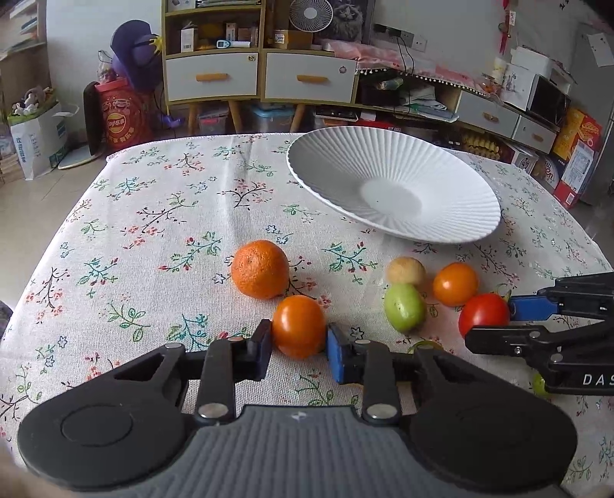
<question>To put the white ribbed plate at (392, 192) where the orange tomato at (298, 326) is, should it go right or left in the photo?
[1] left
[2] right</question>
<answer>[1] left</answer>
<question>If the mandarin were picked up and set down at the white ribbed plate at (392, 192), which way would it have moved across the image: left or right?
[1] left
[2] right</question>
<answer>[2] right</answer>
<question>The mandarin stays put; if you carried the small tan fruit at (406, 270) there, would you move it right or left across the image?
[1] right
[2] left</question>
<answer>[2] left</answer>
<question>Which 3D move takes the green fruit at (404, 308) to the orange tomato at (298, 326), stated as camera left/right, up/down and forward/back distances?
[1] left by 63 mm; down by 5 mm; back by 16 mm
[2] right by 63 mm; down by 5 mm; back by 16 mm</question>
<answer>[1] left by 63 mm; down by 5 mm; back by 16 mm</answer>
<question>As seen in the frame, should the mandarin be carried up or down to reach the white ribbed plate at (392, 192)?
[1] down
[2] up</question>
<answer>[2] up</answer>
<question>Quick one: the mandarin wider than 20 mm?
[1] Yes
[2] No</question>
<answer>[1] Yes</answer>
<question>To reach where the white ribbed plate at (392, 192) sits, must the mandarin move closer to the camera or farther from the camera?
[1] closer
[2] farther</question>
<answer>[2] farther</answer>
